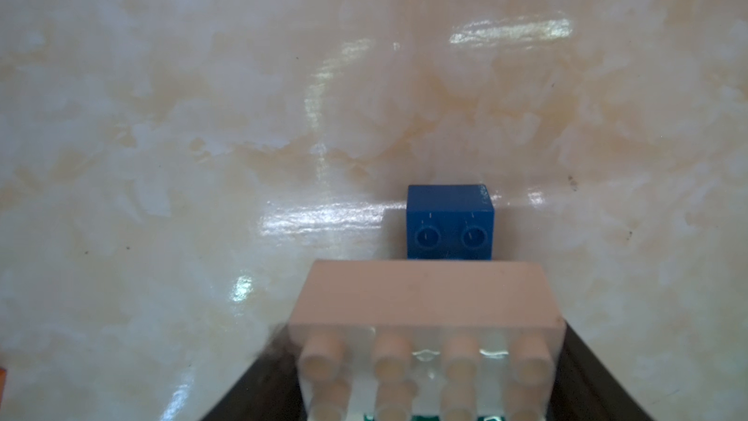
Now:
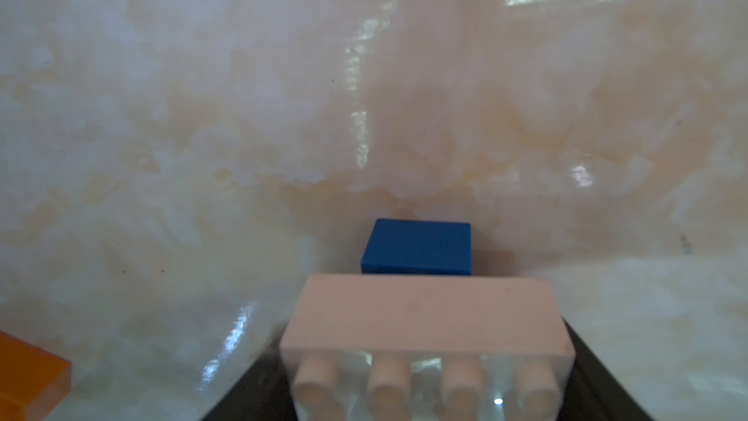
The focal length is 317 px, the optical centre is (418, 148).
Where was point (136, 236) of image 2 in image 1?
[104, 212]
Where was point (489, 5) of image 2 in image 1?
[414, 1]
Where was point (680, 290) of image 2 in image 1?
[574, 223]
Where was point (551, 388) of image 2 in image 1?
moved
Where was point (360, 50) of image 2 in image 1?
[320, 34]
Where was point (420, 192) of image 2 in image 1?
[370, 151]
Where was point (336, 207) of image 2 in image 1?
[299, 170]
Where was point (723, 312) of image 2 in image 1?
[608, 239]
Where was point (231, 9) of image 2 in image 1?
[214, 0]
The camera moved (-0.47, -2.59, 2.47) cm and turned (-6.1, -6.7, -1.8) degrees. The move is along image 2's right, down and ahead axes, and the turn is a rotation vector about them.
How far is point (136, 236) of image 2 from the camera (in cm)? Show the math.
In image 1: (104, 212)
Lens distortion: small
Corrected for the turn = (104, 212) rotated by (6.1, 6.7, 1.8) degrees = (172, 165)
Shift in y = 165 - 236 = -71 px
Pixels from centre = 165 - 148 = 17 px
Depth = (focal length · move down - pixels from centre · move ahead) / shift = (317 · (-2.59) - 17 · 2.47) / (-71) = (-821.03 - 41.99) / (-71) = -863.02 / (-71) = 12.2 cm
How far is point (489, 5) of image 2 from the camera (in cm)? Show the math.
In image 1: (414, 1)
Lens distortion: small, but non-square pixels can throw off triangulation
Depth by eye ≈ 7.9 cm
